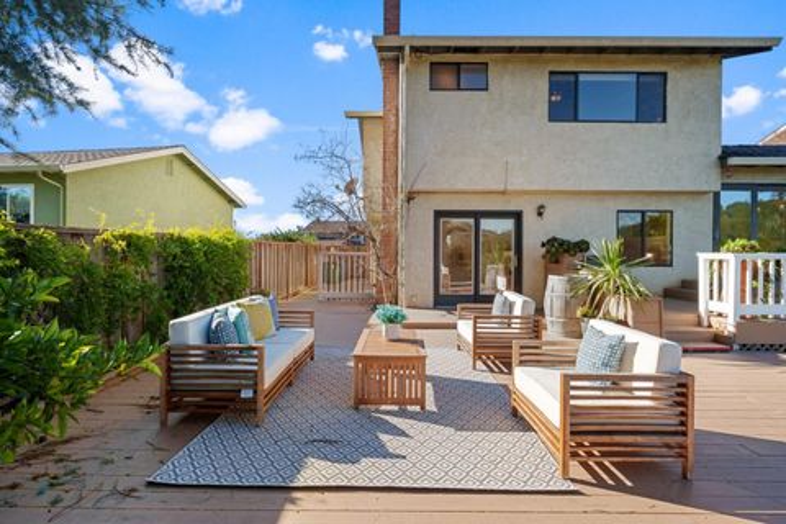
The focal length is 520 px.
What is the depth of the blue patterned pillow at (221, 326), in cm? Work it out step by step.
Opposite edges: (225, 308), (225, 344)
Physical size ≈ 34.2 cm
Apparent size = 344 − 308 = 36 px
Distance = focal length × physical size ÷ apparent size = 520 × 34.2 ÷ 36 = 494.0 cm
